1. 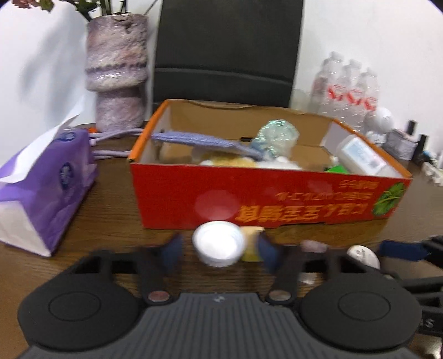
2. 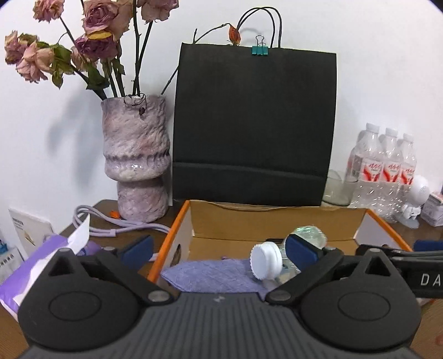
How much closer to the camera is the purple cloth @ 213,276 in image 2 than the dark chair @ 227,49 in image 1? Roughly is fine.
4 inches

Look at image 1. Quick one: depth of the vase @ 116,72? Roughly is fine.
11 inches

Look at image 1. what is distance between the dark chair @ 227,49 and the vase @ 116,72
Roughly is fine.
8 inches

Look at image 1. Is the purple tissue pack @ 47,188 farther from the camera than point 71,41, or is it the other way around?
point 71,41

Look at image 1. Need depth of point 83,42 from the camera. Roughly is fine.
13 inches

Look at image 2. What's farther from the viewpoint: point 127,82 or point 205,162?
point 127,82

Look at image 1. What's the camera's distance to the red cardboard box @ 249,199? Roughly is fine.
7 inches

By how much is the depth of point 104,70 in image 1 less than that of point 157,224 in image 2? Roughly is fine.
4 inches

